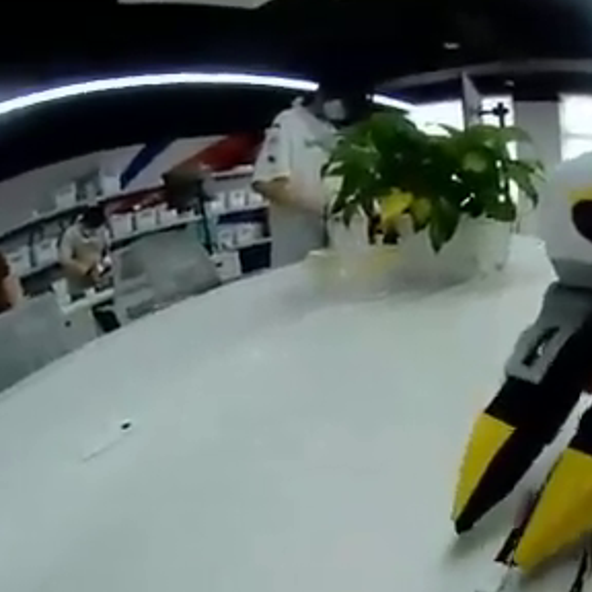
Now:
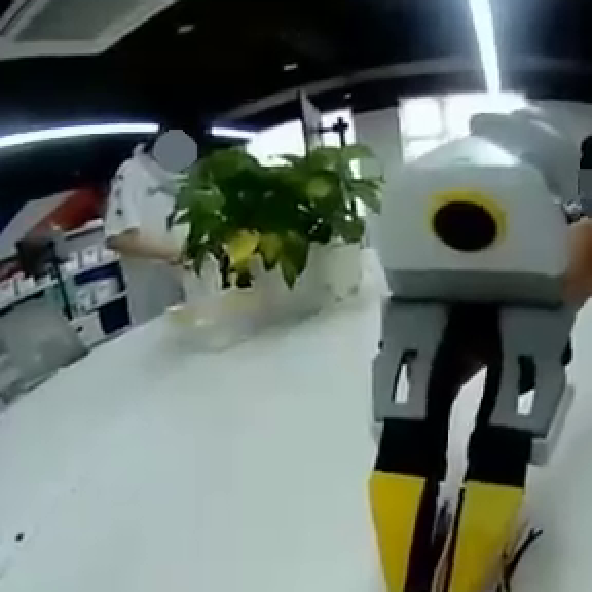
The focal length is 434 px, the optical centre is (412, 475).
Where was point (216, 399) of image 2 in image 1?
[348, 341]
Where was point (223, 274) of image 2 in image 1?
[370, 231]
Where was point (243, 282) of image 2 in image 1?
[390, 239]
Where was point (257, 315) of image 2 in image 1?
[401, 274]
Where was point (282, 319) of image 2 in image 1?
[425, 282]
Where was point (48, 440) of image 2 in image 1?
[172, 351]
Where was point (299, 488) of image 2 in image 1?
[413, 429]
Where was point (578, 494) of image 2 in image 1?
out of view
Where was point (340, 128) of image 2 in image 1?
[499, 112]
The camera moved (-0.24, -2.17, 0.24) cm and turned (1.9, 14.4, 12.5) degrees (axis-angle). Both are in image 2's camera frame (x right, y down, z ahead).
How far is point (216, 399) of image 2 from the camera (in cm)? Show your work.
Match in image 1: (348, 341)
Lens distortion: too large to triangulate
Depth ≈ 42.4 cm
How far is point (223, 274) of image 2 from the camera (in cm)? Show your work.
Match in image 1: (370, 231)
Lens distortion: too large to triangulate
Depth ≈ 62.8 cm
